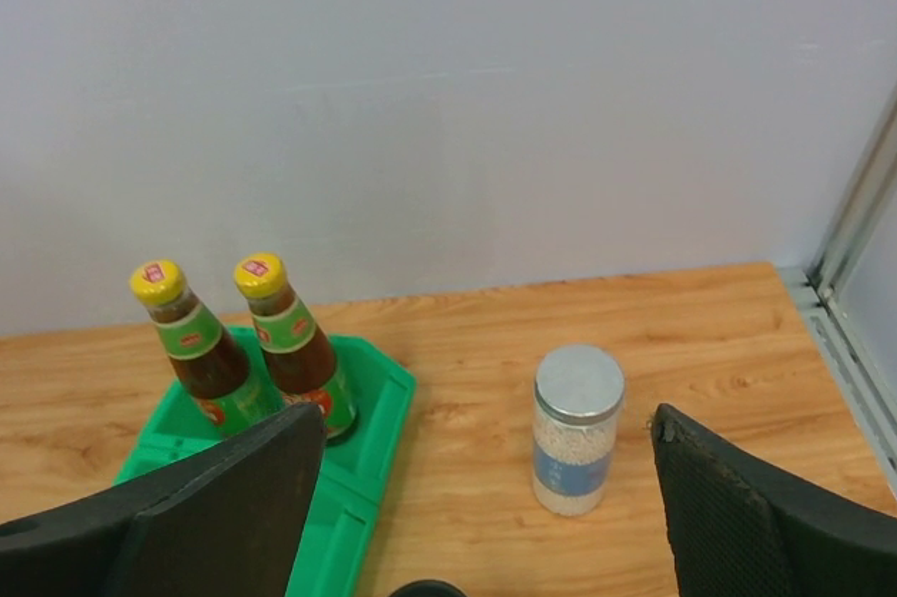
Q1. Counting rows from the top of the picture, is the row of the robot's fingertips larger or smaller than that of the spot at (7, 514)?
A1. smaller

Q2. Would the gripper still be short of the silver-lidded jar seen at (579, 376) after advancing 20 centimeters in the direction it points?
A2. no

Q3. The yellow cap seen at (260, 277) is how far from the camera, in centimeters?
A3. 39.7 centimeters

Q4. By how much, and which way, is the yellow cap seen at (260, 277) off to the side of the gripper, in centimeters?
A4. left 15.4 centimeters

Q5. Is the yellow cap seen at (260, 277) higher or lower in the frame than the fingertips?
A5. higher

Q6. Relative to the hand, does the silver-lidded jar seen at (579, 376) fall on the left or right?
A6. right

